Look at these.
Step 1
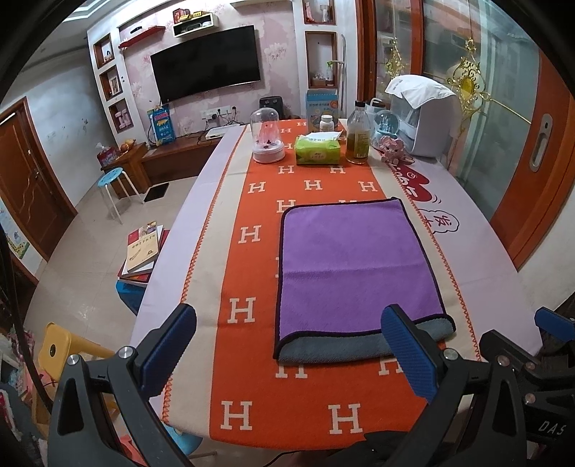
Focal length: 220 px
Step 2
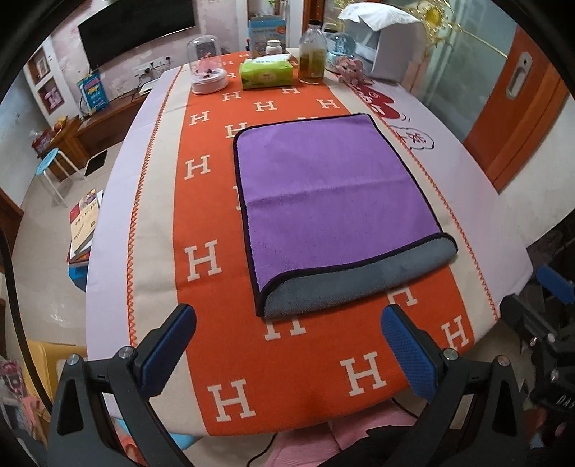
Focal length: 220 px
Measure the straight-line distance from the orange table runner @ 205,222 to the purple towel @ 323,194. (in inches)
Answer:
Around 6.8 inches
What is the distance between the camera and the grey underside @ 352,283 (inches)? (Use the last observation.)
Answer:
Around 9.7 inches
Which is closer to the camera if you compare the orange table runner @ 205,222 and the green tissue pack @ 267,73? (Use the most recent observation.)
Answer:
The orange table runner
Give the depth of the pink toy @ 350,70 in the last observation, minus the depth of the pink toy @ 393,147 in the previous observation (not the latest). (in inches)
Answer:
-5.0 inches
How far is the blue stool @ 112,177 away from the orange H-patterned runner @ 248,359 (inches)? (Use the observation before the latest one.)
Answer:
Around 86.1 inches
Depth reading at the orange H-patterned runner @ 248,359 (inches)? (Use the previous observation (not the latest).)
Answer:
Around 11.8 inches
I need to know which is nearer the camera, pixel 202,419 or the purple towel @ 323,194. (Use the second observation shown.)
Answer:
Pixel 202,419
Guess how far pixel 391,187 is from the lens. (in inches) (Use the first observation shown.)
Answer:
Around 21.9 inches
